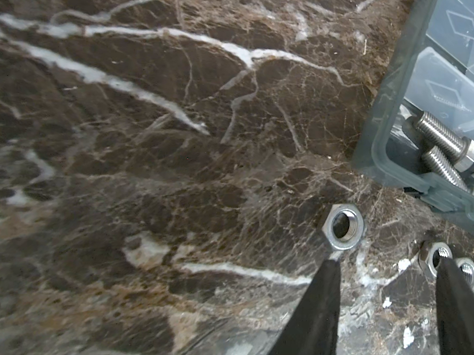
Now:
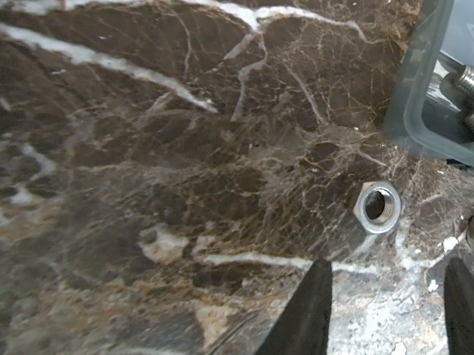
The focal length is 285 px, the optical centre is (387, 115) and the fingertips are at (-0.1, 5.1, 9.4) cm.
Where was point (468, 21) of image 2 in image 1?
[426, 77]
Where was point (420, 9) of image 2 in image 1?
[389, 62]
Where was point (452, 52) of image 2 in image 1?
[413, 100]
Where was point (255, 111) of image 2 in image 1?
[242, 136]
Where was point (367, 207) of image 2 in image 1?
[333, 227]
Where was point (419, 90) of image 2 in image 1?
[384, 128]
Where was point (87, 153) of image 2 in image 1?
[85, 163]
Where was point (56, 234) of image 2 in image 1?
[45, 235]
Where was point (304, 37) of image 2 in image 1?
[291, 77]
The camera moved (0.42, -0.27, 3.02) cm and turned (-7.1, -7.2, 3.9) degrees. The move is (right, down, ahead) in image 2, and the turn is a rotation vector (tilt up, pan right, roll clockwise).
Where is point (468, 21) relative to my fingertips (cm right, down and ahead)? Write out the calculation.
In image 1: (426, 77)
Lens distortion: small, but non-square pixels can throw off triangulation
Estimated depth ≈ 14.9 cm
Right of the camera ≈ 4.3 cm
Down from the camera ≈ -4.6 cm
Offset = (right, down, depth) - fingertips = (4.3, -4.6, 14.9) - (-0.1, 5.1, 9.4) = (4.4, -9.7, 5.5) cm
Would closing now pinch that exact spot? no
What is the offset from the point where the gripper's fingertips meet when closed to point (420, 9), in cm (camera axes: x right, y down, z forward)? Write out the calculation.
In image 1: (389, 62)
Lens distortion: small, but non-square pixels can throw off triangulation
Estimated depth ≈ 18.2 cm
Right of the camera ≈ 2.1 cm
Down from the camera ≈ -6.3 cm
Offset = (right, down, depth) - fingertips = (2.1, -6.3, 18.2) - (-0.1, 5.1, 9.4) = (2.2, -11.4, 8.8) cm
Would closing now pinch that exact spot? no
